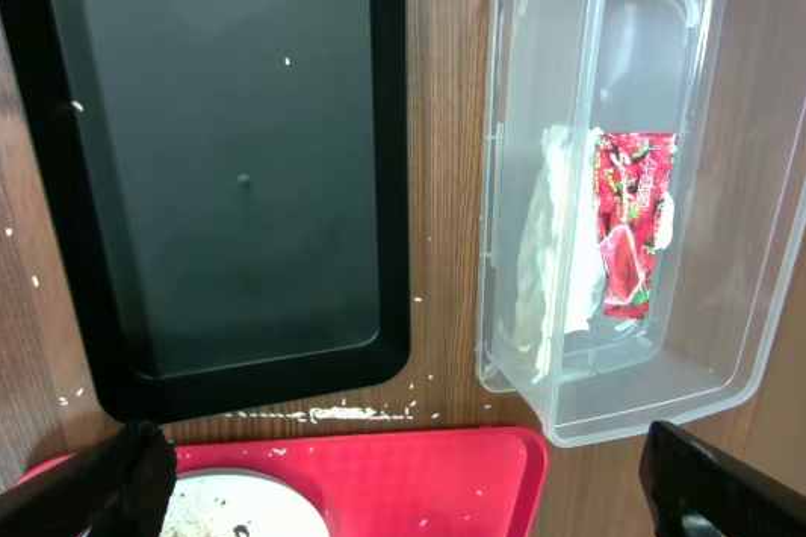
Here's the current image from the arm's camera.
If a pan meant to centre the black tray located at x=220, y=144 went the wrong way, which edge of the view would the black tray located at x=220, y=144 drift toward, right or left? left
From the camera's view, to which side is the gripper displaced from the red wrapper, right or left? left
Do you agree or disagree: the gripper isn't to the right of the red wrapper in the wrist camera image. agree
